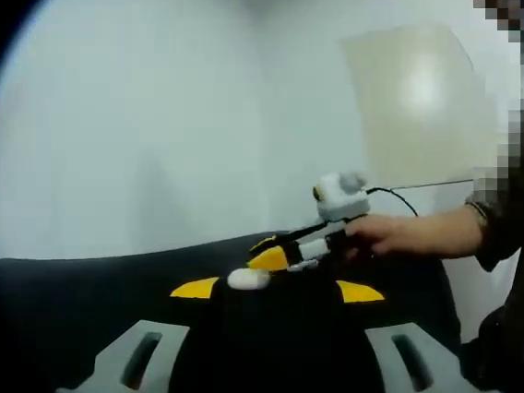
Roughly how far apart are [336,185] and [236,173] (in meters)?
0.621

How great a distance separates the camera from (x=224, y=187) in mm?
781

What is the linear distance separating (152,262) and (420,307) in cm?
52.4

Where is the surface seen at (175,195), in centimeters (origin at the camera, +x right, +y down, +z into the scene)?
(-29.8, -0.4, 62.2)

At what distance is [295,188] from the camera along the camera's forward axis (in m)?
0.870

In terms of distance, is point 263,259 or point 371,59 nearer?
point 263,259

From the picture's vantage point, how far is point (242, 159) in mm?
853

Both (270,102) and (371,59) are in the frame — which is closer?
(371,59)

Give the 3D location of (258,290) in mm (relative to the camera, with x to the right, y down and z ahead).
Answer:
(-6, 132, 255)

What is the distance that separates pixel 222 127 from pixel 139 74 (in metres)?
0.423

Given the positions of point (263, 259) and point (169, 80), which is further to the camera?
point (169, 80)

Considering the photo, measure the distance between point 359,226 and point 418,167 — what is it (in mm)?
527

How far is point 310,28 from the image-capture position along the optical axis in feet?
2.475

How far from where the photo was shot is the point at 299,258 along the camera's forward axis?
232mm

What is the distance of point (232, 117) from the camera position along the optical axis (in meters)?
0.818

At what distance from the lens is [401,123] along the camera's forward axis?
1.802 feet

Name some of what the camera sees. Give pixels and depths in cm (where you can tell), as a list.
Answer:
- beige panel [424,105]: 47.2 cm
- pale wall [143,122]: 53.3 cm
- black tabletop [88,287]
- white case [248,278]: 26.5 cm

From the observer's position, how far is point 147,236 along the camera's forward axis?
1.761 ft
